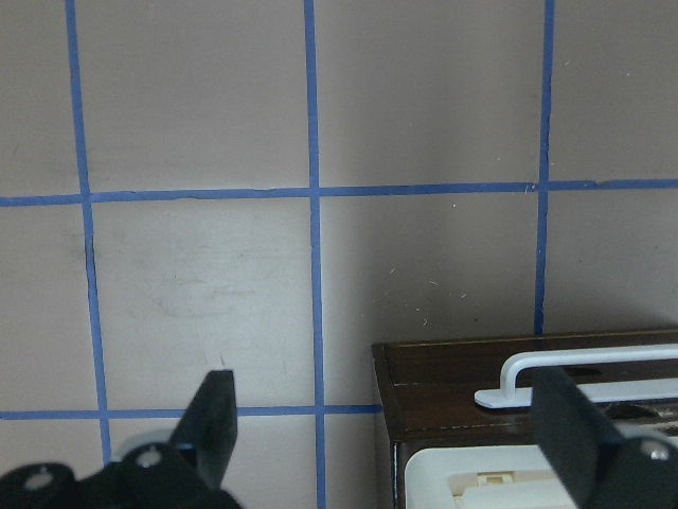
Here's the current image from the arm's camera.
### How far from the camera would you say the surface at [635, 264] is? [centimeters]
52.7 centimeters

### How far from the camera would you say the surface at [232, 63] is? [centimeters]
49.9 centimeters

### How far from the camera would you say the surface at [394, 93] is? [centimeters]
50.4 centimeters

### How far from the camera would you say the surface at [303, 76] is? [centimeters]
50.1 centimeters

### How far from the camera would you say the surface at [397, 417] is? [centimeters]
36.2 centimeters

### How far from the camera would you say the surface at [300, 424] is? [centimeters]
54.7 centimeters

